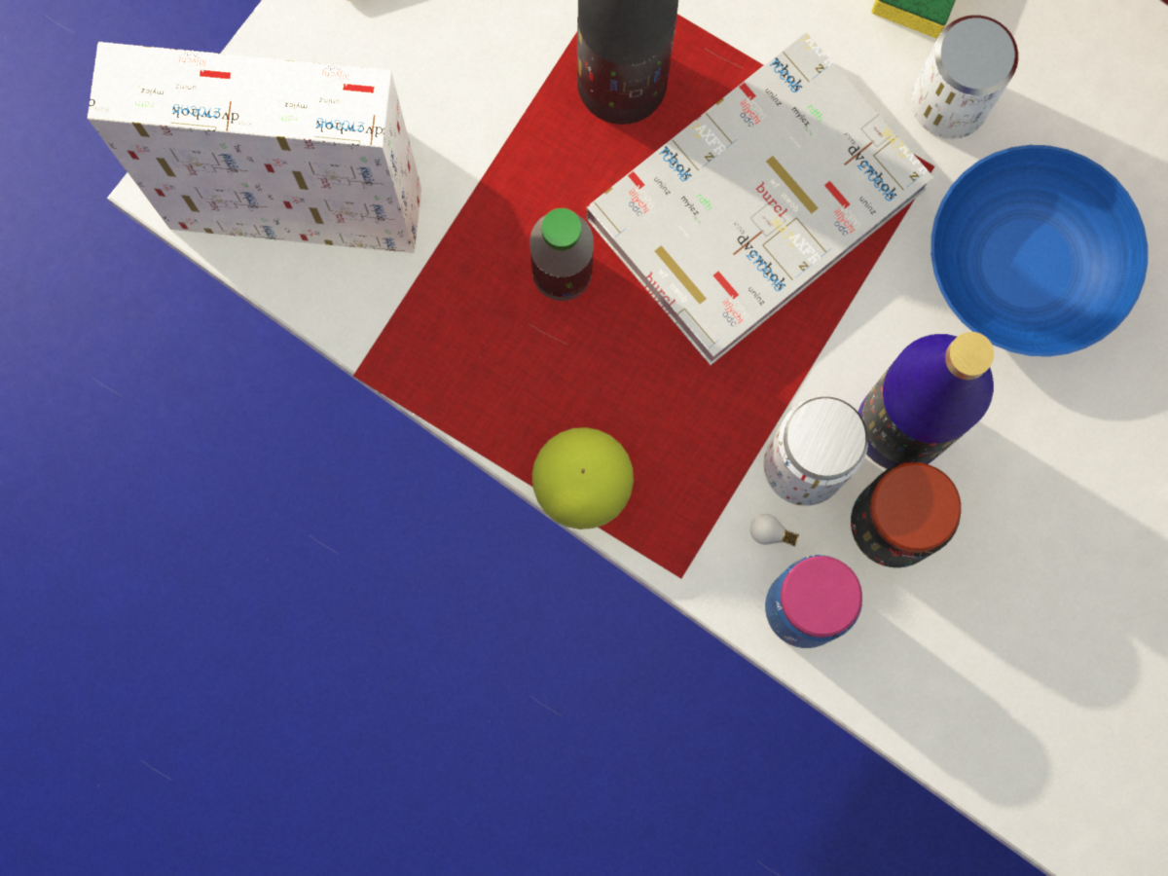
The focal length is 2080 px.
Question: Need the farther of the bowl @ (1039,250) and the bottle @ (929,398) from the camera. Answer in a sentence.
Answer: From the camera's viewpoint, the farther of the bowl @ (1039,250) and the bottle @ (929,398) is the bowl.

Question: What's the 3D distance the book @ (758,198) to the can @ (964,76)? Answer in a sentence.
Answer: The 3D distance between the book @ (758,198) and the can @ (964,76) comes to 0.6 feet.

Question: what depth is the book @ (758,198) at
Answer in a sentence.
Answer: From the viewpoint of this photo, the book @ (758,198) is 5.6 feet away.

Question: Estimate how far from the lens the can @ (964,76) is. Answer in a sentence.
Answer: The camera sees the can @ (964,76) at a depth of 5.3 feet.

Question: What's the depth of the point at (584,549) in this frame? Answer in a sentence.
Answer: Seen from the camera, the point at (584,549) lies at a depth of 8.2 feet.

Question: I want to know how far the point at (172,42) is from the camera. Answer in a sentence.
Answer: The point at (172,42) lies at roughly 8.5 feet from the camera.

